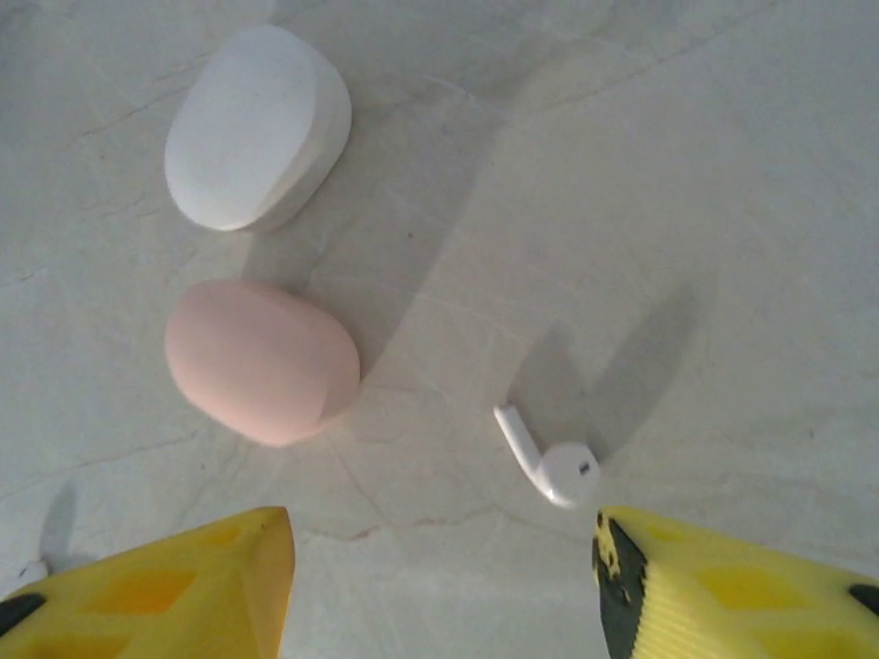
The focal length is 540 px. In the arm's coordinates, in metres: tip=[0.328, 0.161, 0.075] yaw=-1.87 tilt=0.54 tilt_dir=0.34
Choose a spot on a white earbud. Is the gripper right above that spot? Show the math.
White earbud: pixel (566, 474)
Where the gripper would land: (515, 450)
Gap right in the image ~ 0.014 m
Gap up in the image ~ -0.005 m
Image right, in the arm's axes = (cos(yaw), sin(yaw)) = (cos(-1.87), sin(-1.87)) = (-0.295, -0.956)
Image up, in the arm's axes = (-sin(yaw), cos(yaw)) = (0.956, -0.295)
Move = gap right * image right + gap up * image up = 0.014 * (-0.295, -0.956) + (-0.005) * (0.956, -0.295) = (-0.009, -0.012) m
New position = tip + move = (0.328, 0.161) + (-0.009, -0.012) = (0.319, 0.149) m
Distance to move = sqrt((-0.009)**2 + (-0.012)**2) = 0.015 m
Lined up (within 0.02 m)? 0.015 < 0.02, so yes
